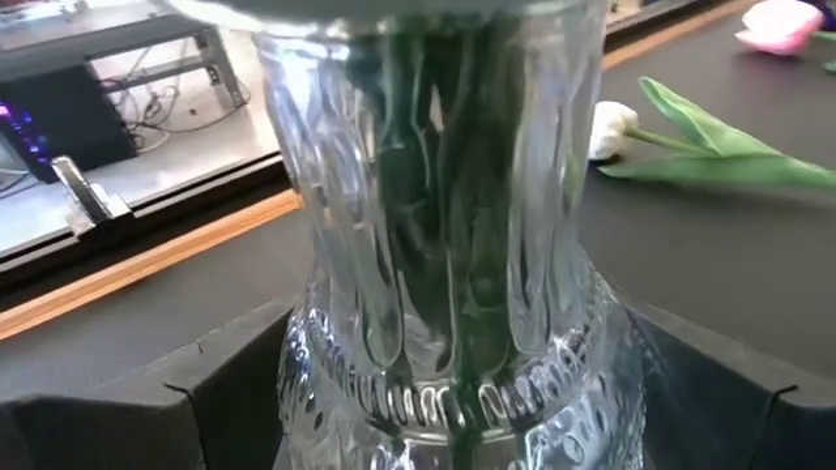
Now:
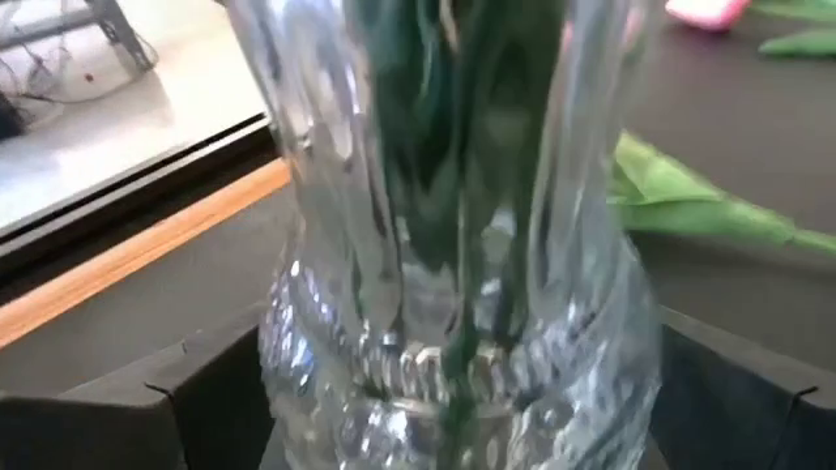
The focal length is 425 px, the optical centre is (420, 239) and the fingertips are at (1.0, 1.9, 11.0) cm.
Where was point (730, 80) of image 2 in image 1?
[794, 90]
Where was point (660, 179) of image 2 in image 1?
[731, 142]
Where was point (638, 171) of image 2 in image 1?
[712, 135]
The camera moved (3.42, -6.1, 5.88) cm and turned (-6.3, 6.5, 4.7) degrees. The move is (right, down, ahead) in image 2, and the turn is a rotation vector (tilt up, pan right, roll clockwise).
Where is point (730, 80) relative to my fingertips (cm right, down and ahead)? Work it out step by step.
Same point in image 1: (794, 90)
Lens distortion: small
With the camera's turn undone = (794, 90) rotated by (6.3, -6.5, -4.7) degrees = (717, 23)
Disparity in y = 23 − 80 = -57 px
Pixels from centre = 23 − 239 = -216 px
Depth = (focal length × move down − pixels from centre × move ahead) / disparity = (425 × (-6.1) − (-216) × 5.88) / (-57) = (-2592.5 − (-1270.08)) / (-57) = -1322.42 / (-57) = 23.2 cm
Right of the camera ≈ 17.2 cm
Down from the camera ≈ -8.8 cm
Offset = (right, down, depth) − fingertips = (17.2, -8.8, 23.2) − (1.0, 1.9, 11.0) = (16.2, -10.7, 12.2) cm
Between the fingers? no
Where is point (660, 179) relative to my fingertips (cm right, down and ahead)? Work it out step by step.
Same point in image 1: (731, 142)
Lens distortion: small
With the camera's turn undone = (731, 142) rotated by (6.3, -6.5, -4.7) degrees = (661, 78)
Disparity in y = 78 − 179 = -101 px
Pixels from centre = 78 − 239 = -161 px
Depth = (focal length × move down − pixels from centre × move ahead) / disparity = (425 × (-6.1) − (-161) × 5.88) / (-101) = (-2592.5 − (-946.68)) / (-101) = -1645.82 / (-101) = 16.3 cm
Right of the camera = (x − centre x) × depth / focal length = (660 − 420) × 16.3 / 425 = 9.2 cm
Down from the camera = (y − centre y) × depth / focal length = (179 − 239) × 16.3 / 425 = -2.3 cm
Offset = (right, down, depth) − fingertips = (9.2, -2.3, 16.3) − (1.0, 1.9, 11.0) = (8.2, -4.2, 5.3) cm
Between the fingers? no
